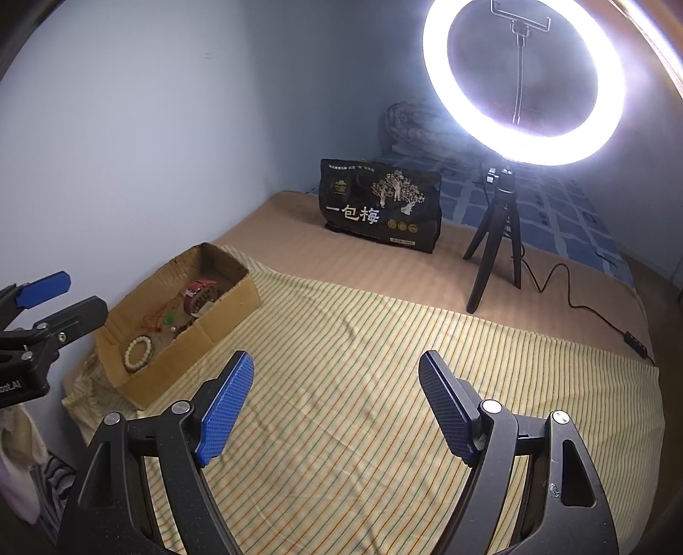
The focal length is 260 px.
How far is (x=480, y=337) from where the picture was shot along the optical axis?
30.1cm

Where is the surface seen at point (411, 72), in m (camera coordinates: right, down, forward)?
(0.391, -1.100, 0.995)

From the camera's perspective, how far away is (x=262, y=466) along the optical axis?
210 millimetres

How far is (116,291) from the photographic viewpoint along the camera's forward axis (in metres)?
0.390

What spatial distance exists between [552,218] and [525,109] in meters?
0.560

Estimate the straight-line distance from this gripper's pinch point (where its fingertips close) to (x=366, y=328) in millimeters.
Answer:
213

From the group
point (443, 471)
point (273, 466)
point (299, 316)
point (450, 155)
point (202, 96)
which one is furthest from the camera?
point (450, 155)

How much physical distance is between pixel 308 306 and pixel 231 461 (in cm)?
23.5

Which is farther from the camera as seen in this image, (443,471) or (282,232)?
(282,232)

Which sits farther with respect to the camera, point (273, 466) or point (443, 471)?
point (273, 466)

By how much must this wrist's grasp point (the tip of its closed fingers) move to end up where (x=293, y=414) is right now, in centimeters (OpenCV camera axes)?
(-4.7, 10.4, 12.6)

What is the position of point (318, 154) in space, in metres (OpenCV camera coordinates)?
(-0.056, -0.414, 0.771)

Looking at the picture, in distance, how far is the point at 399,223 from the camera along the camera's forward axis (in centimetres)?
44.0

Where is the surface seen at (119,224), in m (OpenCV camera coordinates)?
(-0.411, -0.113, 0.364)

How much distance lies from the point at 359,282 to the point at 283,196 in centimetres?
39.2

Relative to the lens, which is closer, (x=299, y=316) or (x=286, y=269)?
(x=299, y=316)

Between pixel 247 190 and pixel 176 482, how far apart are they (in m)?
0.658

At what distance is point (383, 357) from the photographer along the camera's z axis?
30.1cm

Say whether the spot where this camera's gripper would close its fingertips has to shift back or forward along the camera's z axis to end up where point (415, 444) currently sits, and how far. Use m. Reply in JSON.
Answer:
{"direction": "forward", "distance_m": 0.087}

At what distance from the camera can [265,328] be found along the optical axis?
352 mm

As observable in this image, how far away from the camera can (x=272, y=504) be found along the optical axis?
7.04 inches

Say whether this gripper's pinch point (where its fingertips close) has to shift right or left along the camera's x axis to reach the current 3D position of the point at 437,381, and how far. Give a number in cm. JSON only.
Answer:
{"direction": "right", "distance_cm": 3.7}

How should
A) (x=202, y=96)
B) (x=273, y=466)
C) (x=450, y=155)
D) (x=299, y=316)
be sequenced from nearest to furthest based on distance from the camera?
1. (x=273, y=466)
2. (x=299, y=316)
3. (x=202, y=96)
4. (x=450, y=155)

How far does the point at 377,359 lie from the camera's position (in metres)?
0.301

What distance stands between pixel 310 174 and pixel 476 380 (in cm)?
73.4

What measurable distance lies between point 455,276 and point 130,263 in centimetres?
60.9

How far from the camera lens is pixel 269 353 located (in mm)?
319
